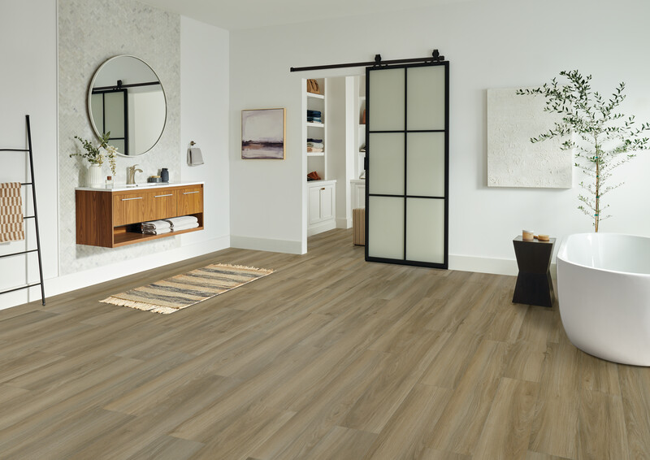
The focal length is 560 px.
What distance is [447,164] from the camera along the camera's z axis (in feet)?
18.5

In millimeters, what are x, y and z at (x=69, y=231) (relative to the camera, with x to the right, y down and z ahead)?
(-2228, 11, 4844)

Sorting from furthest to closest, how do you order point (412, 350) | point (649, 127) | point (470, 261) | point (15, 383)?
point (470, 261) → point (649, 127) → point (412, 350) → point (15, 383)

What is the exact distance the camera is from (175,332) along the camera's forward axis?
374 centimetres

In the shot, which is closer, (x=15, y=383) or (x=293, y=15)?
(x=15, y=383)

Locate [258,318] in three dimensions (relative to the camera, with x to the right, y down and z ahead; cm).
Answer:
(-48, 65, 406)

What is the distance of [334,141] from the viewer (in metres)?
8.62

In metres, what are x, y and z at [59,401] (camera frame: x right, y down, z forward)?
(-1.28, 0.83, 2.68)

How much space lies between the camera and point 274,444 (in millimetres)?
2281

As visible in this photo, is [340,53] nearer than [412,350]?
No

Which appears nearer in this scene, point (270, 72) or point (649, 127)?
point (649, 127)

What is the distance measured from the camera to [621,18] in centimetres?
486

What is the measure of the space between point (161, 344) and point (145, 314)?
749mm

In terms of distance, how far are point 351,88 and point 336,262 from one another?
143 inches

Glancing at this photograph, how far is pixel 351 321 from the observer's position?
4.01 meters

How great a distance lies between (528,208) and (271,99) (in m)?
3.20

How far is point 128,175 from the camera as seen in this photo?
5371 mm

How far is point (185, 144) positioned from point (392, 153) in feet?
7.49

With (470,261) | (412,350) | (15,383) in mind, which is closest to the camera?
(15,383)

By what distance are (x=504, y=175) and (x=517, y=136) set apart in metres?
0.38

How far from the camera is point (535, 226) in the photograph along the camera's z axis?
5.34 meters

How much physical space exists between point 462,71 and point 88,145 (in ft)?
11.8

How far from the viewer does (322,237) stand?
791cm
